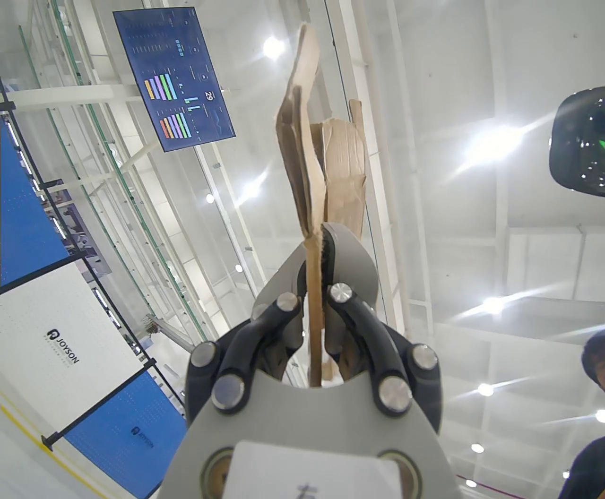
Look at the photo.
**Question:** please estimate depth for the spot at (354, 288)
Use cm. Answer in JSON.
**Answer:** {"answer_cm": 10}

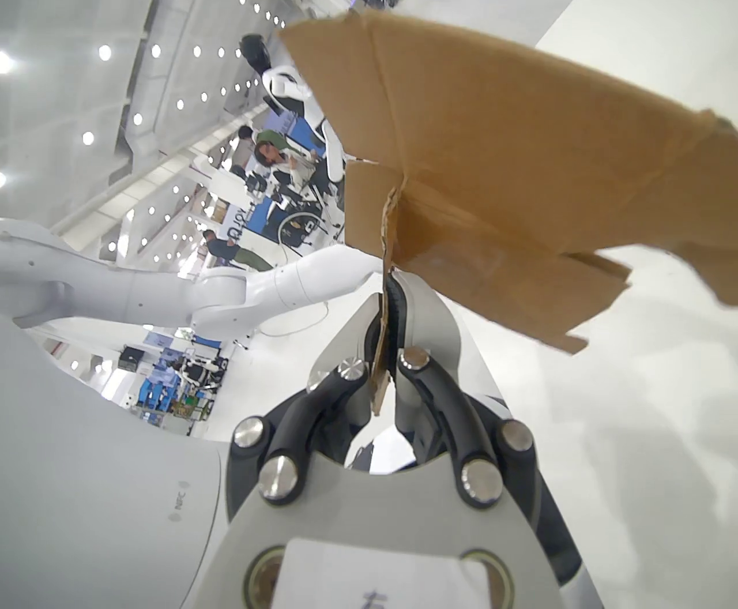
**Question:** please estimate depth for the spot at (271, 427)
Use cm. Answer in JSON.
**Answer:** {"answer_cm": 7}

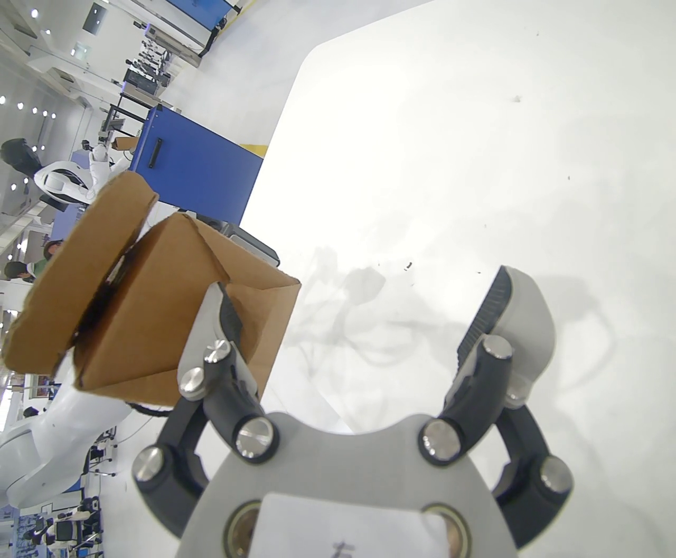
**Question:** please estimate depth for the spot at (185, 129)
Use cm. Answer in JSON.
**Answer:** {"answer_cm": 114}

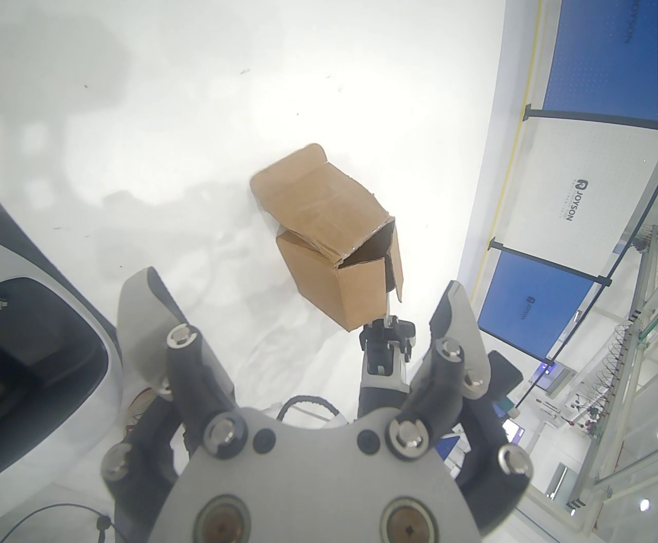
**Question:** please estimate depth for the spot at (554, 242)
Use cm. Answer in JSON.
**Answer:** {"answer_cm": 247}

